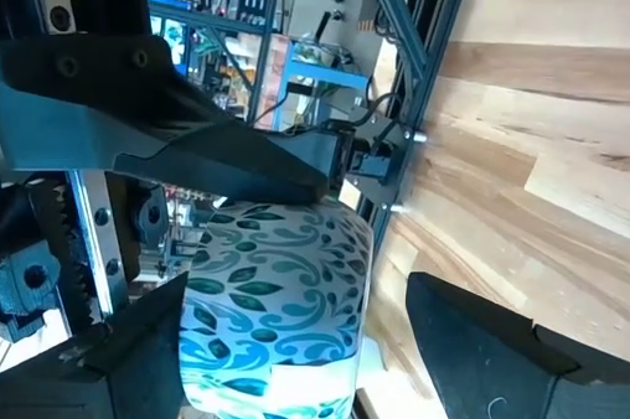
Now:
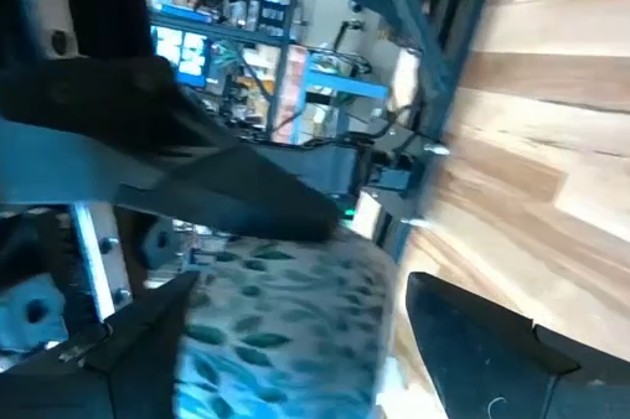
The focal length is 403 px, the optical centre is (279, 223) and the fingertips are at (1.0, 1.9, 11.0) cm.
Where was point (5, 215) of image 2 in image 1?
[4, 185]
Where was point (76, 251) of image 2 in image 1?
[72, 221]
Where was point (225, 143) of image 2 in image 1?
[219, 118]
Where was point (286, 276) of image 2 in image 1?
[277, 234]
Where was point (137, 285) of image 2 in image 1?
[129, 260]
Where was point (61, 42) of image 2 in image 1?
[59, 19]
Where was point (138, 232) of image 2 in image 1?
[131, 207]
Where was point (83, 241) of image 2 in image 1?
[79, 212]
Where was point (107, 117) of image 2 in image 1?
[111, 90]
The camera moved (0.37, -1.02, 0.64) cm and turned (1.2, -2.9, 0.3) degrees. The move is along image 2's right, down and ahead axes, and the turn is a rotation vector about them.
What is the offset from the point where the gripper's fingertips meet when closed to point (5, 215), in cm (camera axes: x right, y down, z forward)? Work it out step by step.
Match in image 1: (4, 185)
Lens distortion: small
Without the rotation = (4, 185) rotated by (-1.2, 2.9, -0.3) degrees = (33, 196)
Disparity in x = 33 − 5 = 28 px
Pixels from centre = 33 − 279 = -246 px
Depth = (focal length × move right − pixels from centre × move ahead) ÷ disparity = (403 × 0.37 − (-246) × 0.64) ÷ 28 = (149.11 − (-157.44)) ÷ 28 = 306.55 ÷ 28 = 10.9 cm
Right of the camera = (x − centre x) × depth ÷ focal length = (5 − 279) × 10.9 ÷ 403 = -7.4 cm
Down from the camera = (y − centre y) × depth ÷ focal length = (215 − 223) × 10.9 ÷ 403 = -0.2 cm
From the fingertips = (right, down, depth) − fingertips = (-7.4, -0.2, 10.9) − (1.0, 1.9, 11.0) = (-8.4, -2.1, -0.1) cm
Between the fingers? no
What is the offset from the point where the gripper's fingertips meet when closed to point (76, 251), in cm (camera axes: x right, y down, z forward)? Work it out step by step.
Match in image 1: (72, 221)
Lens distortion: small
Without the rotation = (72, 221) rotated by (-1.2, 2.9, -0.3) degrees = (97, 230)
Disparity in x = 97 − 76 = 21 px
Pixels from centre = 97 − 279 = -182 px
Depth = (focal length × move right − pixels from centre × move ahead) ÷ disparity = (403 × 0.37 − (-182) × 0.64) ÷ 21 = (149.11 − (-116.48)) ÷ 21 = 265.59 ÷ 21 = 12.6 cm
Right of the camera = (x − centre x) × depth ÷ focal length = (76 − 279) × 12.6 ÷ 403 = -6.3 cm
Down from the camera = (y − centre y) × depth ÷ focal length = (251 − 223) × 12.6 ÷ 403 = 0.9 cm
From the fingertips = (right, down, depth) − fingertips = (-6.3, 0.9, 12.6) − (1.0, 1.9, 11.0) = (-7.3, -1.0, 1.6) cm
Between the fingers? no
